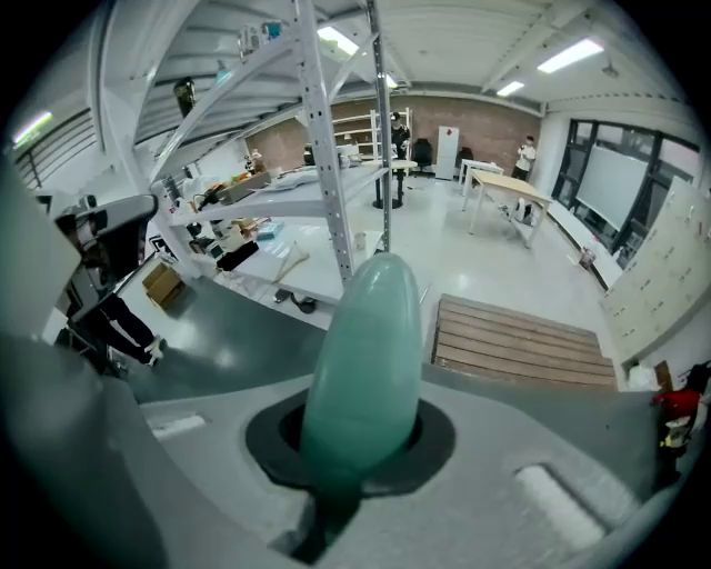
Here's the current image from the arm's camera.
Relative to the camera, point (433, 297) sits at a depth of 141 cm.
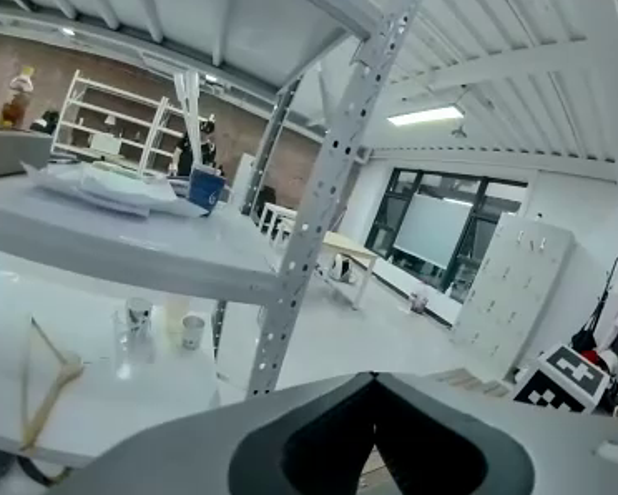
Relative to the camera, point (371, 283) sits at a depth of 463 cm.
